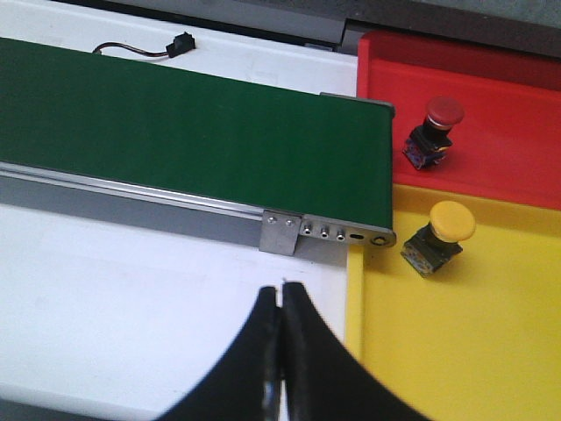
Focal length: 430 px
1. Suppose the right side of the image were blacked out. Would the part of the yellow tray at (462, 339) be hidden?
yes
2. For someone being photographed and looking back at this camera, is the yellow-capped button at (452, 221) on their right or left?
left
